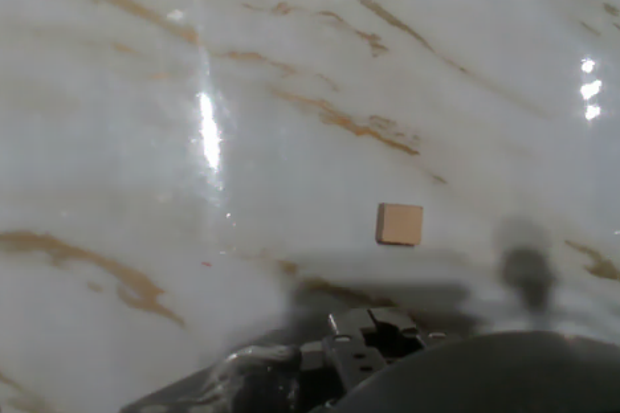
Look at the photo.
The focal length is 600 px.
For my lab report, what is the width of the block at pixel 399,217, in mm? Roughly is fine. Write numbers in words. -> Twenty-two millimetres
